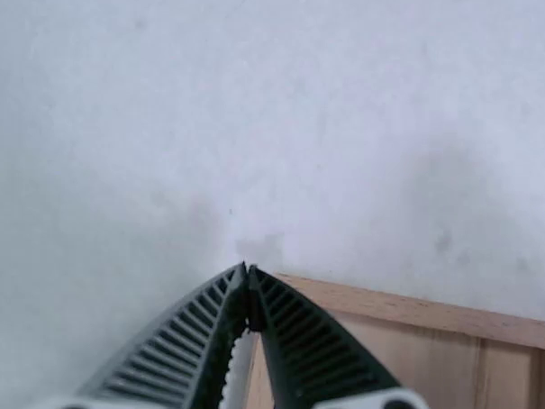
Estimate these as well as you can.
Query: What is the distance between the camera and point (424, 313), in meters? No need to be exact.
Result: Close to 0.15 m.
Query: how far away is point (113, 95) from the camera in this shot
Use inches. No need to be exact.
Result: Estimated at 6 in.
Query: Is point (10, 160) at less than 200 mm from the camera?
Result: yes
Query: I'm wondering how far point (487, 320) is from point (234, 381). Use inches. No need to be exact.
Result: That's roughly 4 in.
